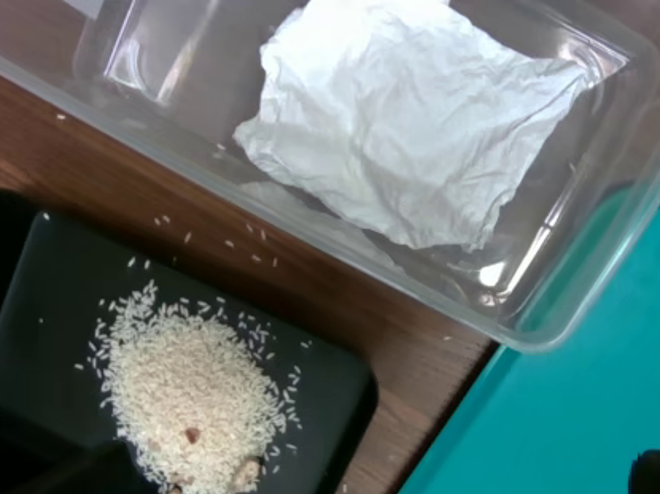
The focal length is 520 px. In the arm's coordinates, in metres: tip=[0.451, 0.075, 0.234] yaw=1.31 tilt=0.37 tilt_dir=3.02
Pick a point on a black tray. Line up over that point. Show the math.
Black tray: pixel (35, 270)
Spot straight below the gripper: (405, 307)
Error right in the image ≈ -0.252 m
Error up in the image ≈ 0.021 m
Image right, in the arm's axes = (cos(yaw), sin(yaw)) = (cos(1.31), sin(1.31)) = (0.258, 0.966)
Image up, in the arm's axes = (-sin(yaw), cos(yaw)) = (-0.966, 0.258)
Move = error right × image right + error up × image up = -0.252 × (0.258, 0.966) + 0.021 × (-0.966, 0.258) = (-0.085, -0.238) m
New position = tip + move = (0.451, 0.075) + (-0.085, -0.238) = (0.366, -0.163) m
Distance to move = √((-0.085)² + (-0.238)²) = 0.253 m
Lined up to begin with (within 0.02 m)? 0.253 ≥ 0.02, so no
